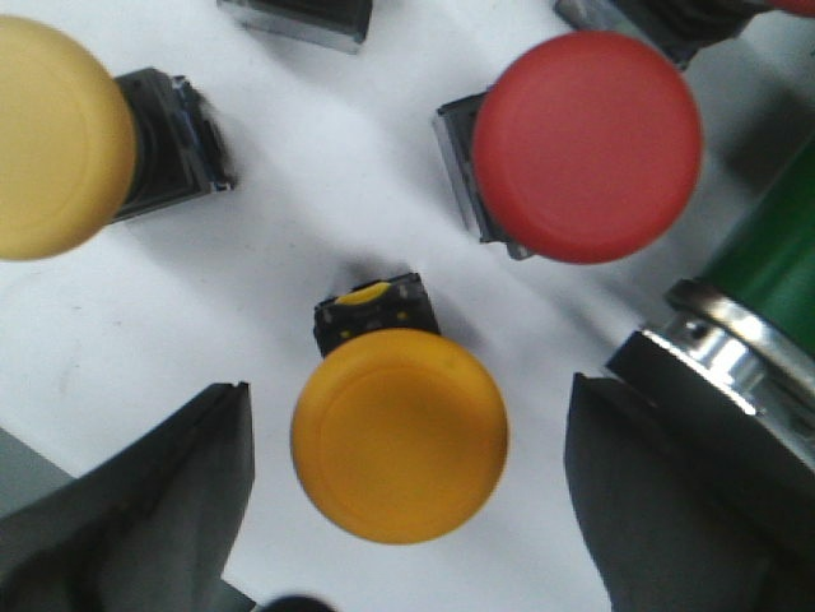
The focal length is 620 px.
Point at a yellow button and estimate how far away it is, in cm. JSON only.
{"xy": [400, 421], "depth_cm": 10.7}
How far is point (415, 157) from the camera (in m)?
0.175
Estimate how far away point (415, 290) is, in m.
0.149
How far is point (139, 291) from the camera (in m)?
0.175
